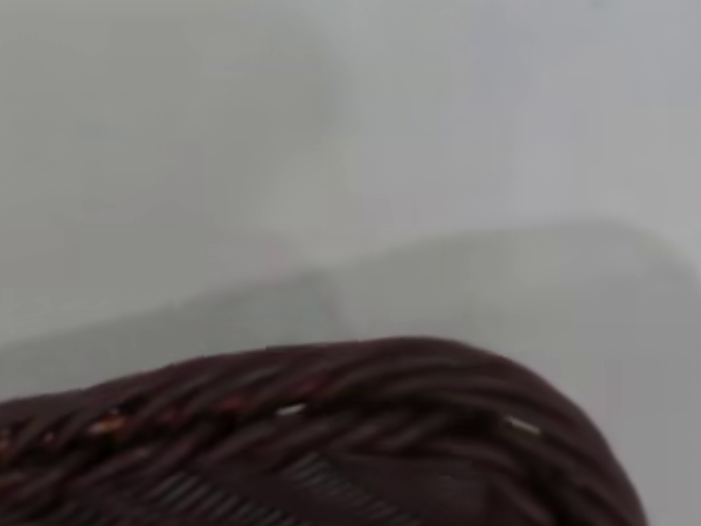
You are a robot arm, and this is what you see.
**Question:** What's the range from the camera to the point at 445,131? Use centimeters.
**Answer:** 29.4cm.

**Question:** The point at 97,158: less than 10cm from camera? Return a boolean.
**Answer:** False

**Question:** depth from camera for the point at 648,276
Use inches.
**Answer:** 11.1in.

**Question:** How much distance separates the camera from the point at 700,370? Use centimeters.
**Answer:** 27.6cm.

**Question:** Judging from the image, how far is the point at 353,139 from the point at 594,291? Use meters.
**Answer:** 0.071m.

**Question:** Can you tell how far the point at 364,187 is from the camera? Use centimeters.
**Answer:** 29.3cm.

